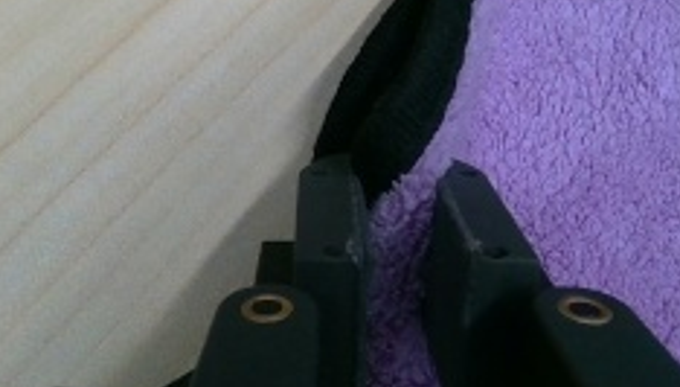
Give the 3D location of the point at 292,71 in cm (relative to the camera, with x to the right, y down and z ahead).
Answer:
(-1.0, -2.5, 12.7)

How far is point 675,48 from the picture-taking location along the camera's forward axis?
11.3cm

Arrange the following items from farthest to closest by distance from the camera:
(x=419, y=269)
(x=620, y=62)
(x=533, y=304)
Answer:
(x=620, y=62), (x=419, y=269), (x=533, y=304)

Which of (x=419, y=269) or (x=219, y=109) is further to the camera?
(x=219, y=109)

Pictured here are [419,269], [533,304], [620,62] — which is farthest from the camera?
[620,62]

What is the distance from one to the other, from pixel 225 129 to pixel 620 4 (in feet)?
0.263

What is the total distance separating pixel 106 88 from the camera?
0.393 feet

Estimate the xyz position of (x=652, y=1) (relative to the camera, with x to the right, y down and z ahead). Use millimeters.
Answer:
(61, -37, 121)

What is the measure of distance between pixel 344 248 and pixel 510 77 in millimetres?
51

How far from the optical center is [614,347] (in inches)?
2.46

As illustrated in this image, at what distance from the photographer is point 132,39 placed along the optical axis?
0.409 feet

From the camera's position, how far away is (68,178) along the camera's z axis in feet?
0.368

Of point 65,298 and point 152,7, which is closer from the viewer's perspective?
point 65,298

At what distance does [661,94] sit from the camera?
106 millimetres

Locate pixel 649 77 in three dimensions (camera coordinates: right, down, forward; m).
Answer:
(0.054, -0.020, 0.109)

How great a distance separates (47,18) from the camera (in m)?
0.124

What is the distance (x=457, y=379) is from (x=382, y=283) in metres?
0.019

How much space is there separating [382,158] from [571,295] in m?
0.034

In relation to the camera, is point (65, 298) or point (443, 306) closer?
point (443, 306)

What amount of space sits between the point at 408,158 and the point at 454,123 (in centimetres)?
1.2

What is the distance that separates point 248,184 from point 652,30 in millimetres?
80

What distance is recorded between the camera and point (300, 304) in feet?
0.227

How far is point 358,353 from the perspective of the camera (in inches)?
2.95
